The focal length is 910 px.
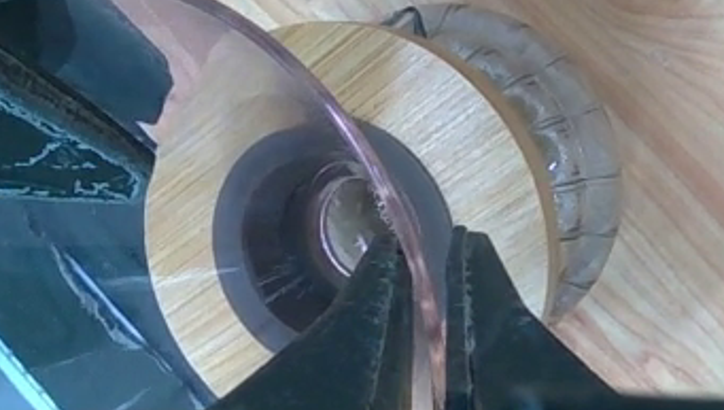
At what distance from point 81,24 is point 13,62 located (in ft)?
0.046

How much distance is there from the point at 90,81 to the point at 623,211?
182 mm

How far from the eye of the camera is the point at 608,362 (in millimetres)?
294

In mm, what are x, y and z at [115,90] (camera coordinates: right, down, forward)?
(-42, -20, 159)

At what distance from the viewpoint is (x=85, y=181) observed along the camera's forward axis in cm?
16.0

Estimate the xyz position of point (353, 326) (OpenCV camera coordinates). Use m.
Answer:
(-0.001, 0.013, 0.102)

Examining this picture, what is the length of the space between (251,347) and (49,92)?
9.1cm

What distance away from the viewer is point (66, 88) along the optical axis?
0.144m

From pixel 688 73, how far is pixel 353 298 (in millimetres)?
191

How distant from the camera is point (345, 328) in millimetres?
101

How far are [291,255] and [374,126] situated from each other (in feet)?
0.124

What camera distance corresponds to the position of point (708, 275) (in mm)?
275

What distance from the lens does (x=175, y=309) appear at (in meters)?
0.208

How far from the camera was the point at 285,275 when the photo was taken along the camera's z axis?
0.213m

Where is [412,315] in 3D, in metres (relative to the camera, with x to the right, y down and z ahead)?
(0.006, 0.013, 0.105)

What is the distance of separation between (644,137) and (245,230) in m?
0.136

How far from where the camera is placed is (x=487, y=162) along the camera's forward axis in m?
0.187

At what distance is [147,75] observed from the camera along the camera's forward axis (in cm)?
16.0
